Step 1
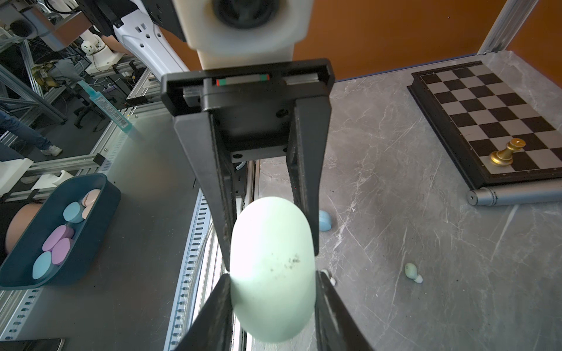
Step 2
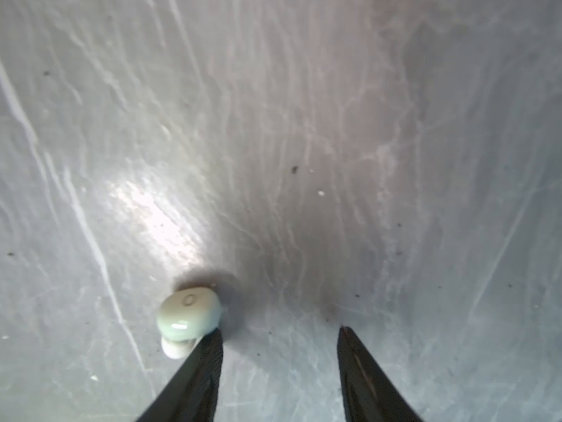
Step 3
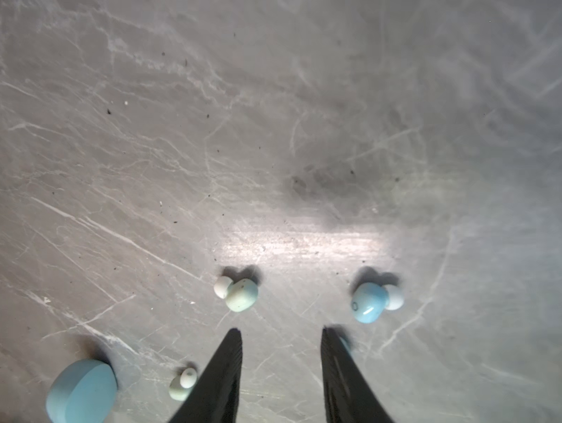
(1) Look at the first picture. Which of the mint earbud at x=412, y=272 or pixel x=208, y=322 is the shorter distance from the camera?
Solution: It looks like pixel x=208, y=322 is nearer.
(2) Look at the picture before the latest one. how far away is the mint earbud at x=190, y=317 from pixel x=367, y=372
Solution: Roughly 5.9 cm in a straight line.
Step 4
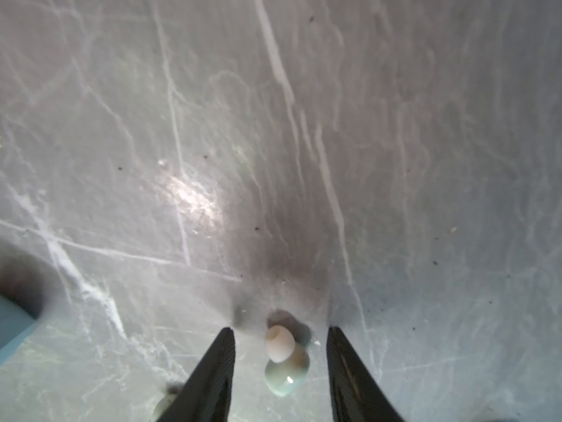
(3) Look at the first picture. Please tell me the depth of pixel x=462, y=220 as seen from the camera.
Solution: It's 34.1 cm away.
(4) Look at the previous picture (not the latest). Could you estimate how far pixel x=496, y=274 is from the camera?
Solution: Roughly 12.0 cm.
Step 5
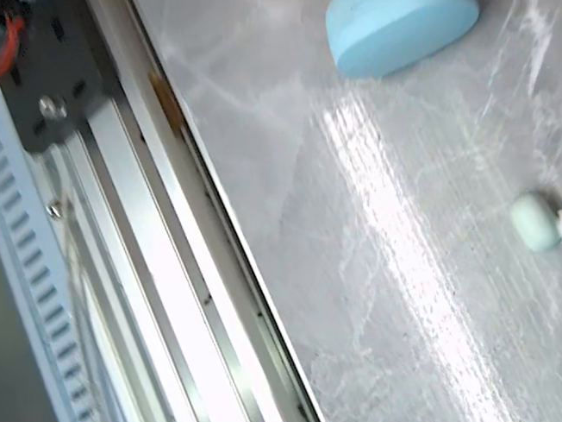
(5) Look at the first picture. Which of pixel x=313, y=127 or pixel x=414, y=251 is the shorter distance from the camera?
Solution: Pixel x=313, y=127, by the look of it.
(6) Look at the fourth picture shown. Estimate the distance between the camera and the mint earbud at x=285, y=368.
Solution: It's roughly 9.8 cm from the lens.
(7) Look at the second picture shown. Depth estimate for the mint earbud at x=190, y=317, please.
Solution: Looks like 8.3 cm.
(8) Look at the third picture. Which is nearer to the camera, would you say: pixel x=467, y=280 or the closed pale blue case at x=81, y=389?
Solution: That would be pixel x=467, y=280.
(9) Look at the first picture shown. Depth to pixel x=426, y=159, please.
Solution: That's 41.6 cm.
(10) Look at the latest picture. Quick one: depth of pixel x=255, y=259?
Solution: That's 28.4 cm.
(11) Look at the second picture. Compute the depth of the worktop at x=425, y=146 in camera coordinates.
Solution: 7.8 cm from the camera.
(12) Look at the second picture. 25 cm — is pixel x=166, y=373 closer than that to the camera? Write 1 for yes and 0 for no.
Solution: 1
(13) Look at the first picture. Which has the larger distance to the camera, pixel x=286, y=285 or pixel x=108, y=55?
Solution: Pixel x=108, y=55, I'd say.
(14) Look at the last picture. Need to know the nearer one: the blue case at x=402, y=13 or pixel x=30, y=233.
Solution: It looks like the blue case at x=402, y=13 is nearer.
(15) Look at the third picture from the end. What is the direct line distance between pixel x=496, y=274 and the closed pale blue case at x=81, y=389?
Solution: Straight line: 29.4 cm.
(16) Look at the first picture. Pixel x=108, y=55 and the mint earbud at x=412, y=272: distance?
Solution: About 146.1 cm, straight-line.
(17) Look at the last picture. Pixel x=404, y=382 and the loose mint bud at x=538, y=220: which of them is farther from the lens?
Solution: Pixel x=404, y=382 is farther.
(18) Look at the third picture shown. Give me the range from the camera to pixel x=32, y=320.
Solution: It's about 21.4 cm away.
